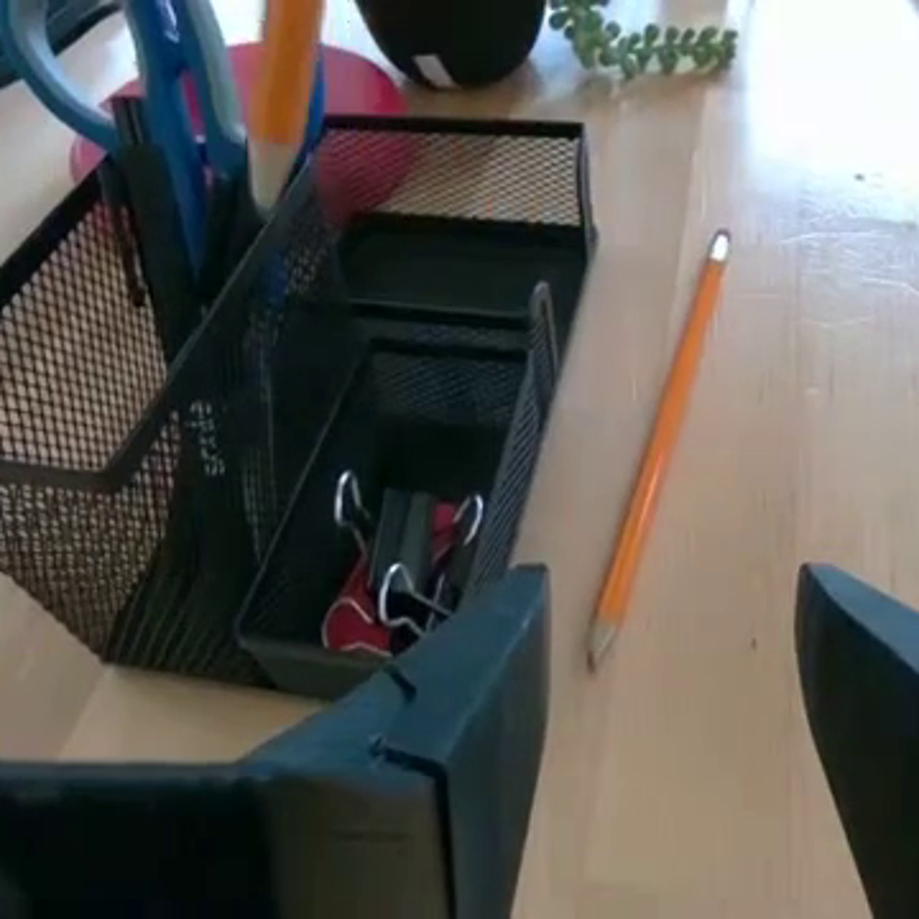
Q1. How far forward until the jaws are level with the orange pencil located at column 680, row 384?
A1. 0.178 m

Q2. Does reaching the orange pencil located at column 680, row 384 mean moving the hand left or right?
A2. right

